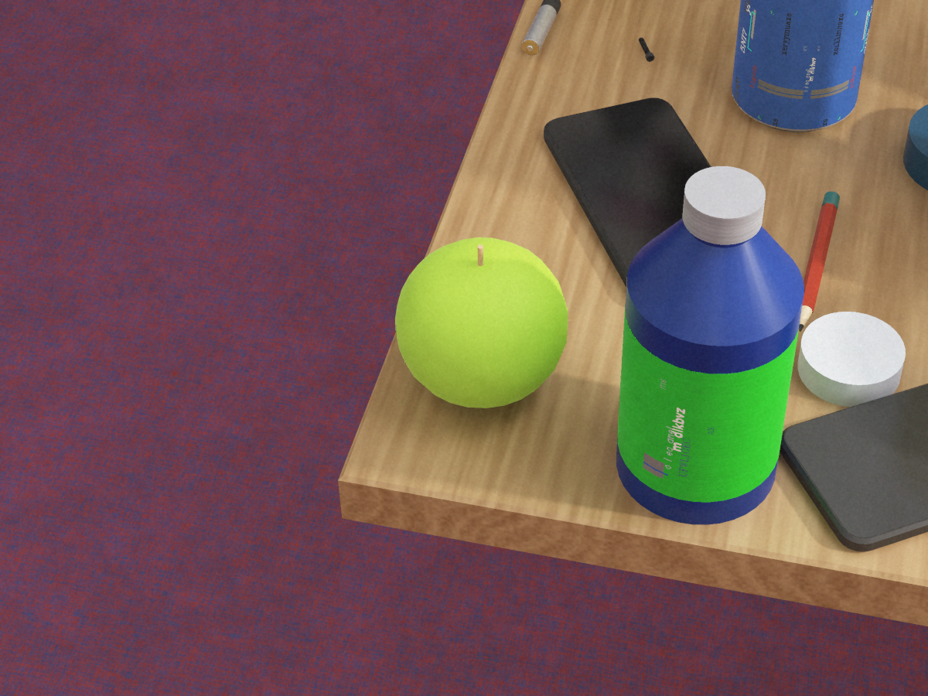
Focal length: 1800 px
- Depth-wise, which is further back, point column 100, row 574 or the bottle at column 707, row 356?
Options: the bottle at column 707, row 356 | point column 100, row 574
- point column 100, row 574
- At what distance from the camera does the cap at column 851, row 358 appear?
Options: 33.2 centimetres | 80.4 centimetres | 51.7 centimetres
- 80.4 centimetres
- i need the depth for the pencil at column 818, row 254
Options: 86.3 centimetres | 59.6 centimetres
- 86.3 centimetres
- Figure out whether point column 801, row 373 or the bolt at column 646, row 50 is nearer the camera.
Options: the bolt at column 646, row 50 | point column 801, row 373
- point column 801, row 373
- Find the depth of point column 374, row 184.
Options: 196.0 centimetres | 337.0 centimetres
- 196.0 centimetres
